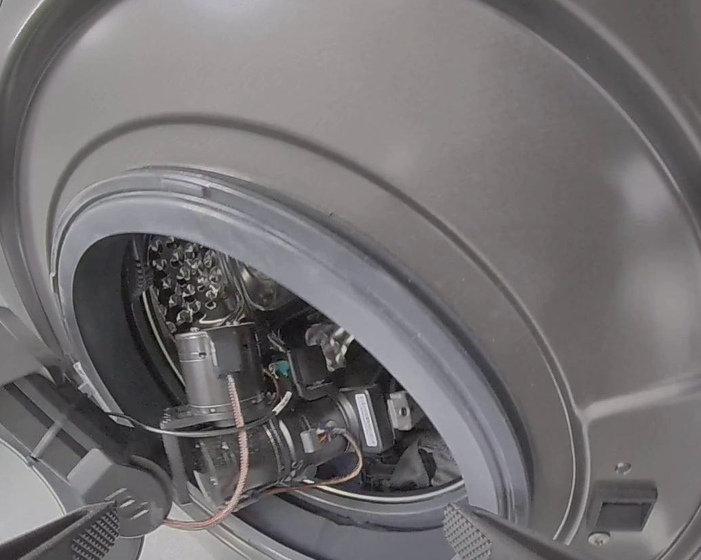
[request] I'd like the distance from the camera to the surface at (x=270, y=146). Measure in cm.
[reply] 8.4 centimeters
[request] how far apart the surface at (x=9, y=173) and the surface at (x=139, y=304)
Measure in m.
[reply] 0.151 meters
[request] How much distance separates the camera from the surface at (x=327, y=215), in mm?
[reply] 87 millimeters
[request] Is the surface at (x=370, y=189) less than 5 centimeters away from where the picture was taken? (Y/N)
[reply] N
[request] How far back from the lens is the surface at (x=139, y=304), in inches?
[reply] 10.3 inches
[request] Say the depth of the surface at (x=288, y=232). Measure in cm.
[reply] 9.0 centimeters
